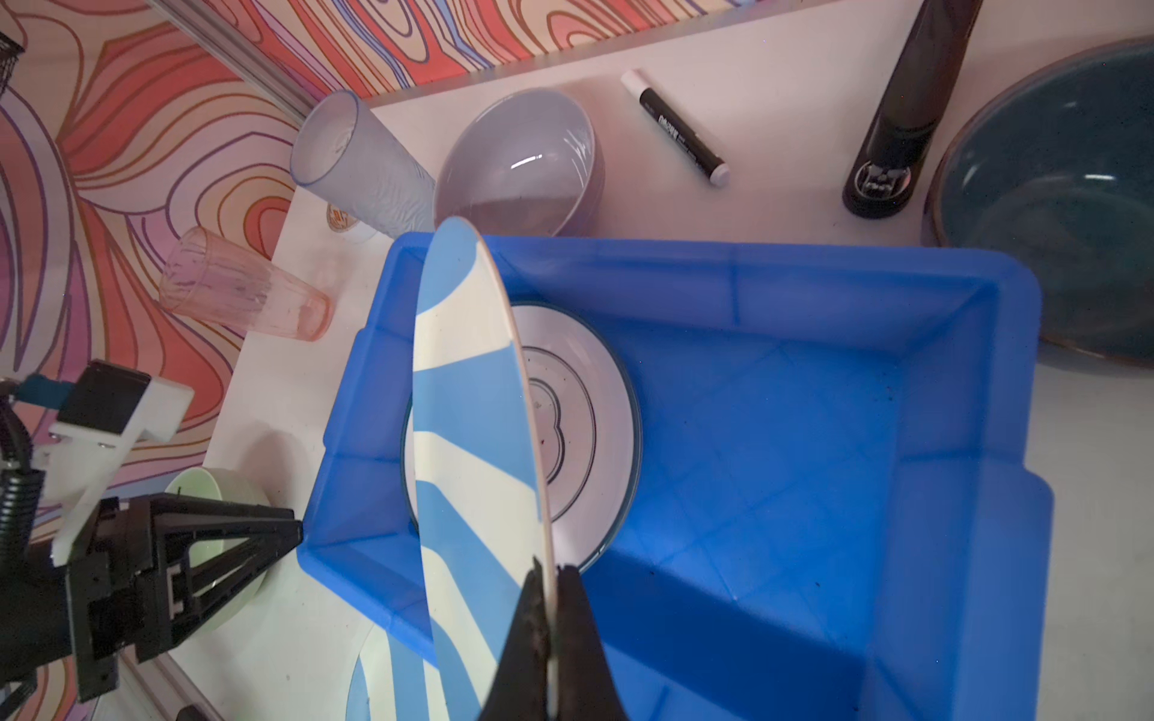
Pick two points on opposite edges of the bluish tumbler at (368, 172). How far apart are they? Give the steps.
Actual size ≈ 7.8 cm
Edges: (331, 207), (401, 143)
Size in the image = sqrt((401 - 331)^2 + (207 - 143)^2) = 95 px
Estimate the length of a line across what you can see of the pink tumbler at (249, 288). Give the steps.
Actual size ≈ 7.8 cm
Edges: (231, 329), (263, 257)
Size in the image = sqrt((263 - 231)^2 + (329 - 257)^2) = 79 px
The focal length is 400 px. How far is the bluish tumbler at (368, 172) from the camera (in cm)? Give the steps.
Distance = focal length * actual size / size in the image = 400 * 7.8 / 95 = 32.8 cm
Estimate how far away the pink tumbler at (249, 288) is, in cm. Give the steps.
Distance = focal length * actual size / size in the image = 400 * 7.8 / 79 = 39.5 cm
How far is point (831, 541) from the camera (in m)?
0.23
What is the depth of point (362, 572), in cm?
28.0
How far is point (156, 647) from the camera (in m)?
0.22
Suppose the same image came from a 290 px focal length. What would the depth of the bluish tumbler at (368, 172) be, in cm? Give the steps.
Distance = focal length * actual size / size in the image = 290 * 7.8 / 95 = 23.8 cm
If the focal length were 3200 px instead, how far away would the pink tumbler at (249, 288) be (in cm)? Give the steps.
Distance = focal length * actual size / size in the image = 3200 * 7.8 / 79 = 315.9 cm
